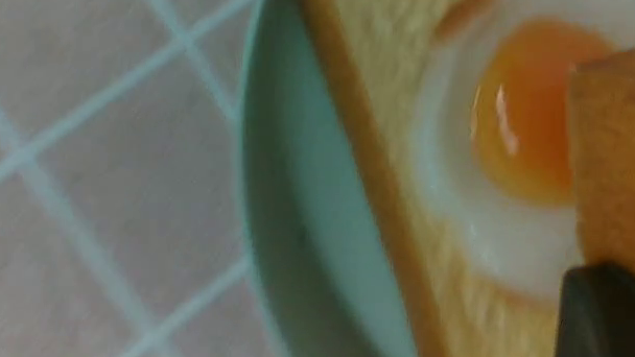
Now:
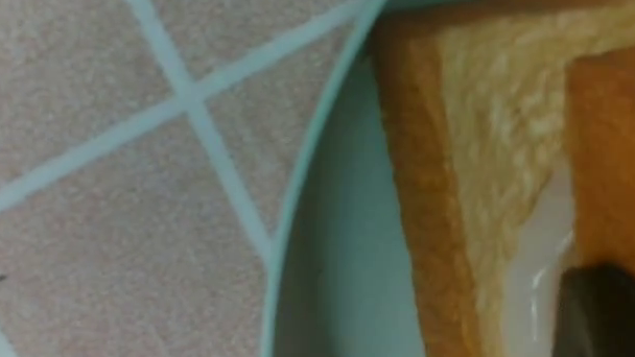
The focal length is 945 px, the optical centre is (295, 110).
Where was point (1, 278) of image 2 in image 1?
[75, 177]
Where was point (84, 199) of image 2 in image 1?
[125, 119]
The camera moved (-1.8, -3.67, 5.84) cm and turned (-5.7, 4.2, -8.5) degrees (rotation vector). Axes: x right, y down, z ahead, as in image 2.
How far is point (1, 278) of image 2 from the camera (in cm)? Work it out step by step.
Match in image 1: (75, 177)
Lens distortion: small
Without the rotation = (75, 177) rotated by (5.7, -4.2, 8.5) degrees = (0, 44)
Disparity in y = 44 - 278 = -234 px
Pixels from centre = 44 - 110 = -66 px
Depth = (focal length × move down - pixels from centre × move ahead) / disparity = (945 × (-3.67) - (-66) × 5.84) / (-234) = (-3468.15 - (-385.44)) / (-234) = -3082.71 / (-234) = 13.2 cm
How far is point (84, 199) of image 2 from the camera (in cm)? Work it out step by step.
Match in image 1: (125, 119)
Lens distortion: small
Without the rotation = (125, 119) rotated by (5.7, -4.2, 8.5) degrees = (59, -7)
Disparity in y = -7 - 199 = -206 px
Pixels from centre = -7 - 110 = -117 px
Depth = (focal length × move down - pixels from centre × move ahead) / disparity = (945 × (-3.67) - (-117) × 5.84) / (-206) = (-3468.15 - (-683.28)) / (-206) = -2784.87 / (-206) = 13.5 cm
